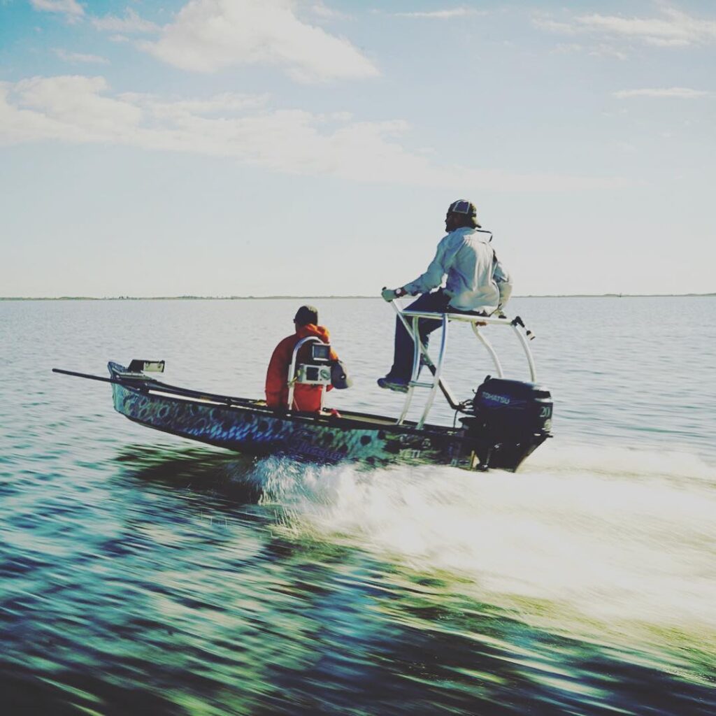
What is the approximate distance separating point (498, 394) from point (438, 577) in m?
2.33

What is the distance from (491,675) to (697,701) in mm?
1040

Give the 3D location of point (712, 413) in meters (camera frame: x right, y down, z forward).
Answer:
(6.74, 1.06, 14.66)

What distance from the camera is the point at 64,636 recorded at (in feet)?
15.2

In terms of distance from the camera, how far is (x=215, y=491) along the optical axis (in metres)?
8.53

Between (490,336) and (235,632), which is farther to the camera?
(490,336)

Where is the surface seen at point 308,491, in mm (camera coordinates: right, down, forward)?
(-510, 1359, 7859)

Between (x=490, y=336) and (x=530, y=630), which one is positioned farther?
(x=490, y=336)

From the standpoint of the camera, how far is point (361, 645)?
4.59 meters

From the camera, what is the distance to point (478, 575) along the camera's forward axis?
5.61m

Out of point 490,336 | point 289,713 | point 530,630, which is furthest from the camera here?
point 490,336

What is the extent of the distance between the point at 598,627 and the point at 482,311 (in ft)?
12.3

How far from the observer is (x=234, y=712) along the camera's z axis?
3.87m

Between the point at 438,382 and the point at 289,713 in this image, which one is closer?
the point at 289,713

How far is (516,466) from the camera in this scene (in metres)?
7.48

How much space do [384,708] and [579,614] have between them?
163 centimetres

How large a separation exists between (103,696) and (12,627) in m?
1.11

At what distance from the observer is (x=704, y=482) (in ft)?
25.9

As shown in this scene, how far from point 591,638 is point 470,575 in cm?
118

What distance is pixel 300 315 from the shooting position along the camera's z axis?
8.48 m

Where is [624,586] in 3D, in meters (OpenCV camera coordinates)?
(1.81, 1.56, 5.24)

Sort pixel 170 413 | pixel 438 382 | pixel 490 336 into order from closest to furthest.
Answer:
pixel 438 382, pixel 170 413, pixel 490 336

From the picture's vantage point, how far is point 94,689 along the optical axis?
402 centimetres
